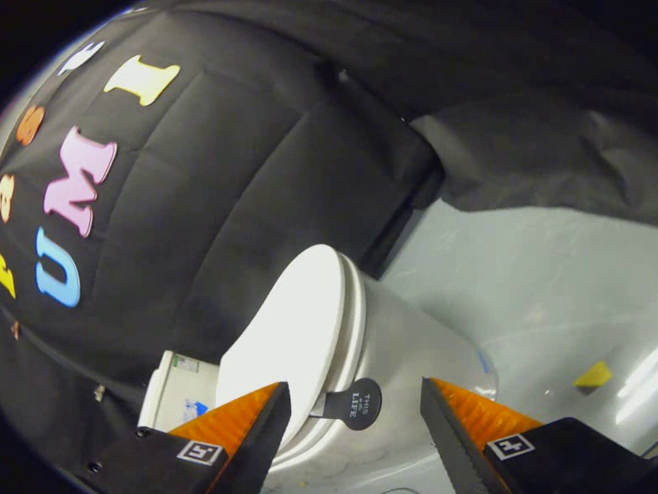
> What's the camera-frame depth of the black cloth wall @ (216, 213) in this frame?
80.6 cm
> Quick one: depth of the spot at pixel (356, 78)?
72.0 cm
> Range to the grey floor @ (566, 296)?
34.2 cm
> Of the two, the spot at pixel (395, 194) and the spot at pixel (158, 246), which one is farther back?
The spot at pixel (395, 194)
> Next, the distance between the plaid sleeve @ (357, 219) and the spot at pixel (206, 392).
Not in view
